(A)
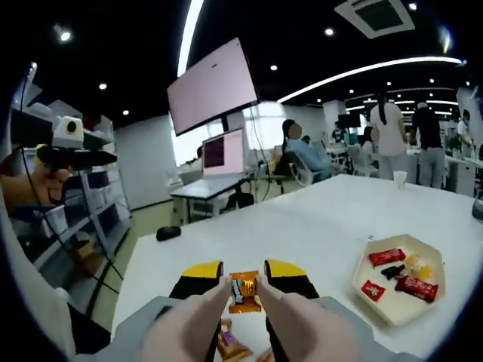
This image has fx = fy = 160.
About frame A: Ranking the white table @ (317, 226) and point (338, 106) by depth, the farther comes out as point (338, 106).
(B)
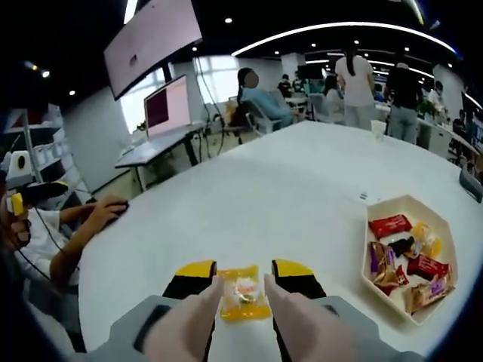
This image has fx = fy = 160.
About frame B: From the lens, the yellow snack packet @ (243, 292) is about 0.15 metres away.
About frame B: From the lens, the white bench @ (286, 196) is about 0.30 metres away.
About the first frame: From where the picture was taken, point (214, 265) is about 0.09 metres away.
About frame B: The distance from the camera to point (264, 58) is 4.49 metres.
